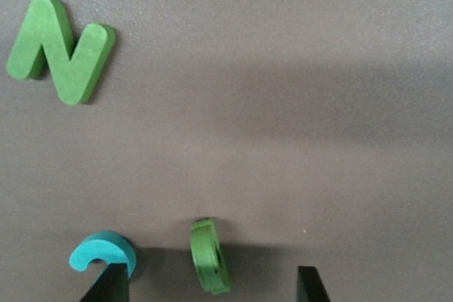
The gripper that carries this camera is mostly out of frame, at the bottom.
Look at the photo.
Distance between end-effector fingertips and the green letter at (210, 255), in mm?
31 millimetres from the fingertips.

